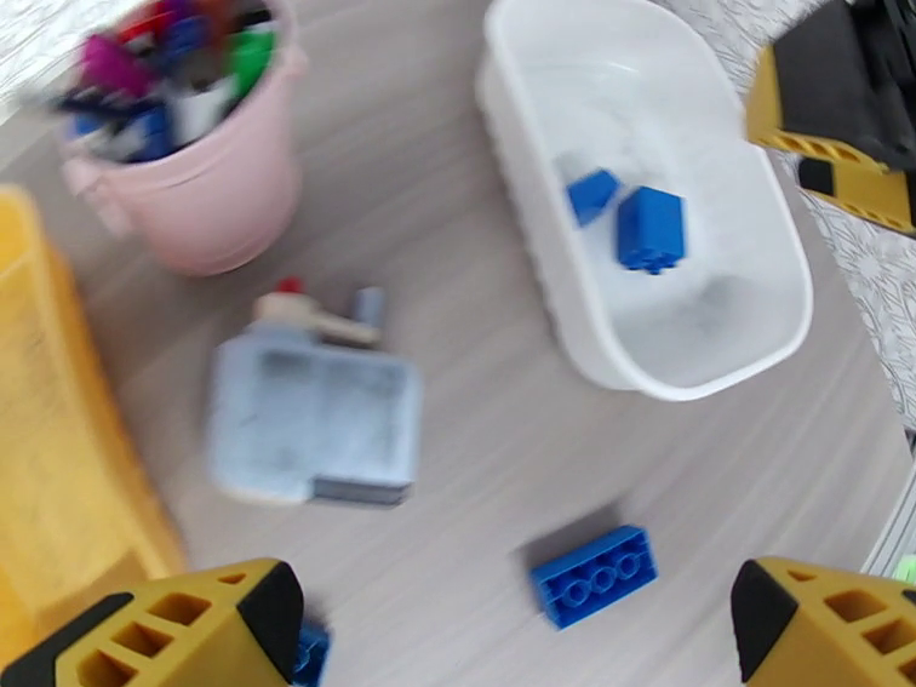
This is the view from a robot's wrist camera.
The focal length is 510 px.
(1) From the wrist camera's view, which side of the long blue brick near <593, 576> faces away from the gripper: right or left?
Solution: right
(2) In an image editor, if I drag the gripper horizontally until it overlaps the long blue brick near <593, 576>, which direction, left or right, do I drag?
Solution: right
